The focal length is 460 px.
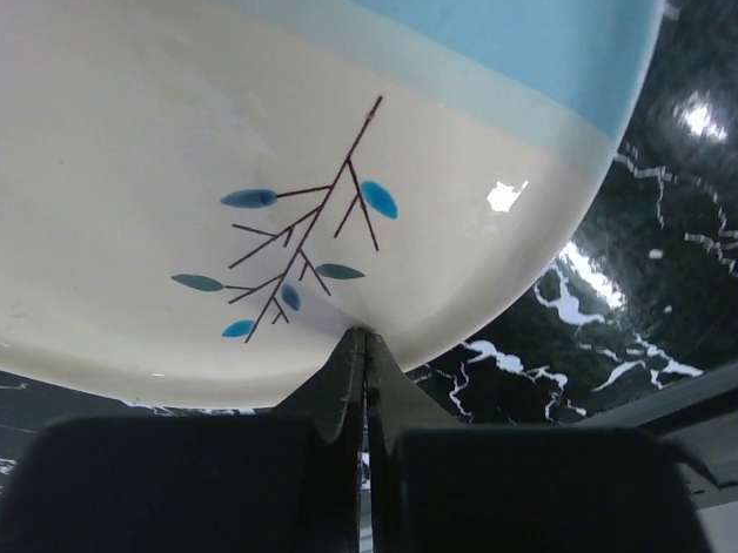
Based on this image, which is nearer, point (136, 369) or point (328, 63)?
point (328, 63)

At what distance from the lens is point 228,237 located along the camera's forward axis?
4.87 inches

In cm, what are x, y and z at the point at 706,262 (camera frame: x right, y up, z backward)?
(10.3, 0.4, -13.8)

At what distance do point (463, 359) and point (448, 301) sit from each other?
0.043m

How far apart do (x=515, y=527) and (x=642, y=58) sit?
9.6 centimetres

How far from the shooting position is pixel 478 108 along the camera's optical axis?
10.0 centimetres

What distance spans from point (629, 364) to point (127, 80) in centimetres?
18.9

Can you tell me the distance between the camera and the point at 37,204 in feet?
0.381

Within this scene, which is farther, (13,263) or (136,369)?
(136,369)

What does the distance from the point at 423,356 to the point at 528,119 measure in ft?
0.264

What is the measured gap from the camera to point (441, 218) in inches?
4.72

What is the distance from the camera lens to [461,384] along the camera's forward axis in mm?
186

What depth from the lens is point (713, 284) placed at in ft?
0.475

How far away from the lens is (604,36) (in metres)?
0.088

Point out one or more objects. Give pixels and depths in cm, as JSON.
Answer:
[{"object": "beige-and-blue plate", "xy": [230, 148], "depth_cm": 10.7}]

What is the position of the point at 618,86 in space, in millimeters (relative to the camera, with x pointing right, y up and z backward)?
(52, 40, -94)

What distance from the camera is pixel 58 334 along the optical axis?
0.150m

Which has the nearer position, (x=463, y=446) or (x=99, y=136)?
(x=463, y=446)
